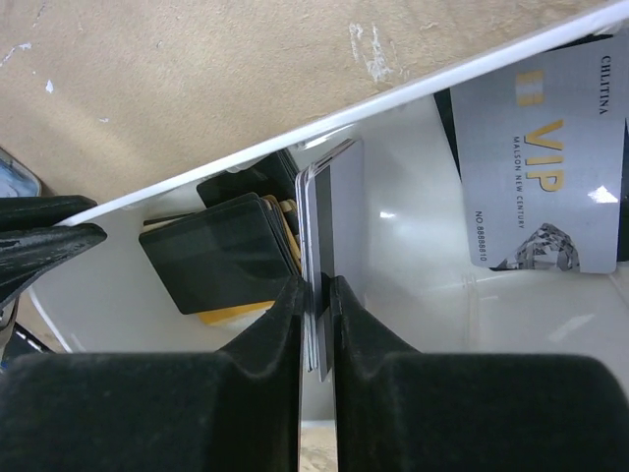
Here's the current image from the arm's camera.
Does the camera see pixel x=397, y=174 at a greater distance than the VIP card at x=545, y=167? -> yes
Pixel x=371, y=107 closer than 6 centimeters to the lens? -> no
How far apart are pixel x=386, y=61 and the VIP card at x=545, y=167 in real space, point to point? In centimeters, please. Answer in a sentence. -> From pixel x=386, y=61 to the VIP card at x=545, y=167 it is 7.5 centimeters.
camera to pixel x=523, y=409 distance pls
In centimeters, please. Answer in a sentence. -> Along the camera's viewing axis, pixel x=523, y=409 is 3.1 centimeters out.
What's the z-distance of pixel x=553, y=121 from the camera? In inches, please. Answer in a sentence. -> Relative to the camera, pixel x=553, y=121 sits at a depth of 5.4 inches.
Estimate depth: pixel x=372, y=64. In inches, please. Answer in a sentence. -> The z-distance from the camera to pixel x=372, y=64 is 6.2 inches.
